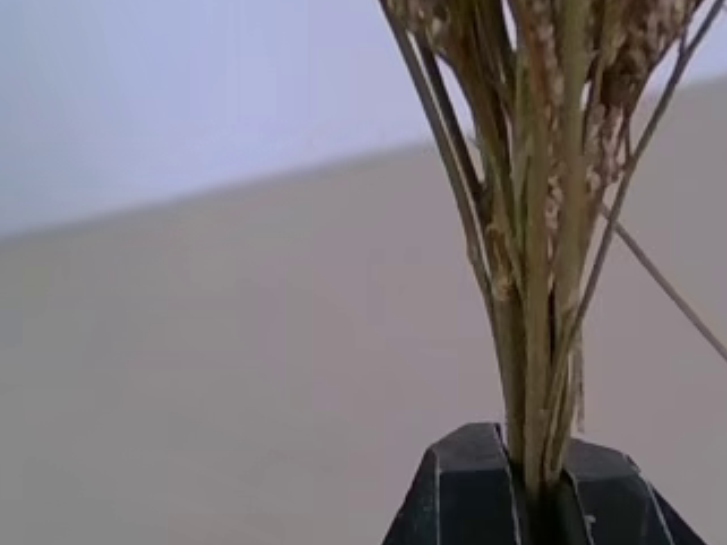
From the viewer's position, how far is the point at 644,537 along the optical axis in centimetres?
7.0

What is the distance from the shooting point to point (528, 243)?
81 millimetres

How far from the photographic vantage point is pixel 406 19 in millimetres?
82

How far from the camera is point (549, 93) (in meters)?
0.078

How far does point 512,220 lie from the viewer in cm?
8.1

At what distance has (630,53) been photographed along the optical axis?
79mm

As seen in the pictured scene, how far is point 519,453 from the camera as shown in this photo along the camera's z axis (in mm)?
83

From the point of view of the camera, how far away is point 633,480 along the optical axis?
0.255 ft

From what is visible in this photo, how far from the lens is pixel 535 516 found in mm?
80
